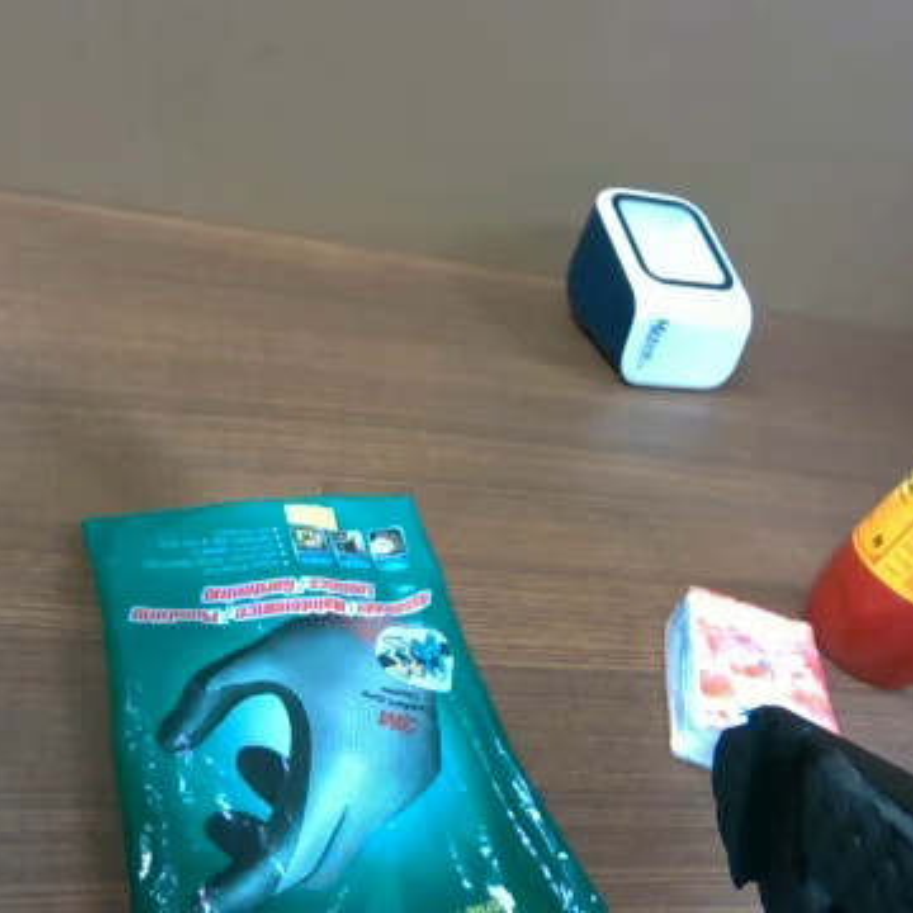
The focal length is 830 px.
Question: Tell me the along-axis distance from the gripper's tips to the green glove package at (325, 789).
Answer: That'd be 106 mm.

